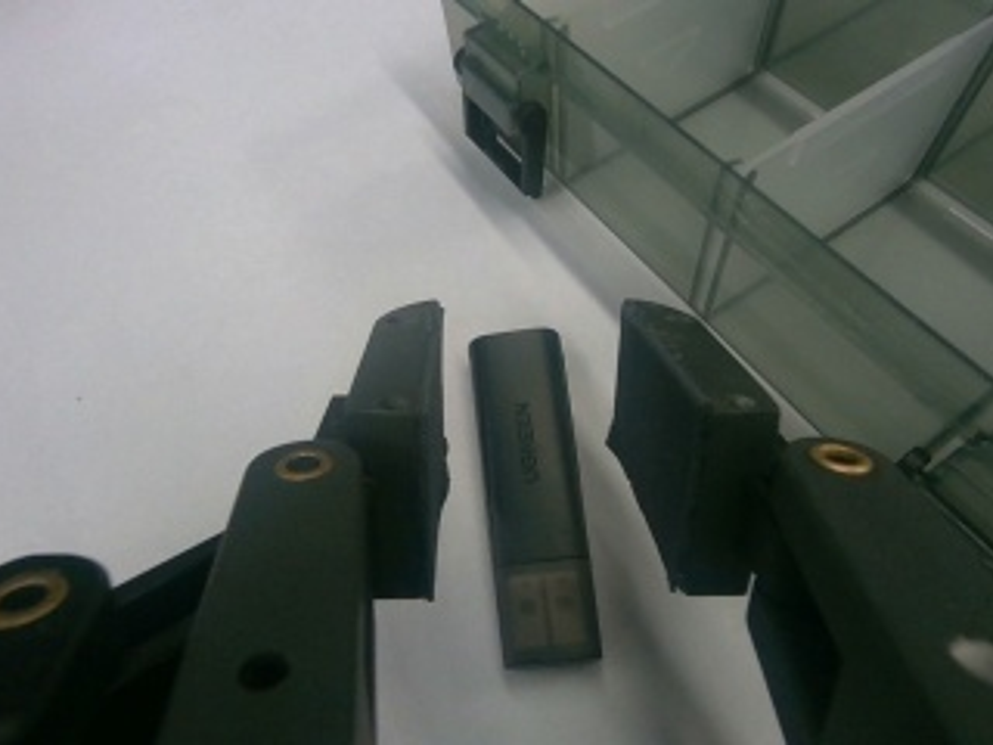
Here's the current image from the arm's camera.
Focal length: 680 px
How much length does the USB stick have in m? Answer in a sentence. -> The longest measurement of the USB stick is around 0.060m.
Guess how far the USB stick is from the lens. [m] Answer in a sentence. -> The USB stick has a depth from the camera of 0.117m.
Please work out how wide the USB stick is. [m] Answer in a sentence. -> The true width of the USB stick is 0.016m.
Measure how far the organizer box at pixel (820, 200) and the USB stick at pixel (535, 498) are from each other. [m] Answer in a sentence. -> The vector from the organizer box to the USB stick has a length of 0.077m.
